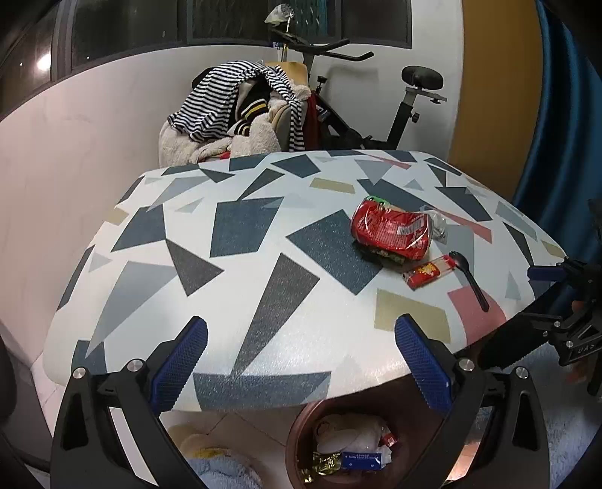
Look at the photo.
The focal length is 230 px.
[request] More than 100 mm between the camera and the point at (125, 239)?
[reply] yep
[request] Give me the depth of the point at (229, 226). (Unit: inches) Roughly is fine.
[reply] 13
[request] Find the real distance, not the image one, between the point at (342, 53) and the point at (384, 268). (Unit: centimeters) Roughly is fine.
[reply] 144
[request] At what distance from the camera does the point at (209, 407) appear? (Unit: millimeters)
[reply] 152
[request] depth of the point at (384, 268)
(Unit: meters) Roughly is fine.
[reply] 0.26
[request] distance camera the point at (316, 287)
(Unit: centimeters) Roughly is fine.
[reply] 24
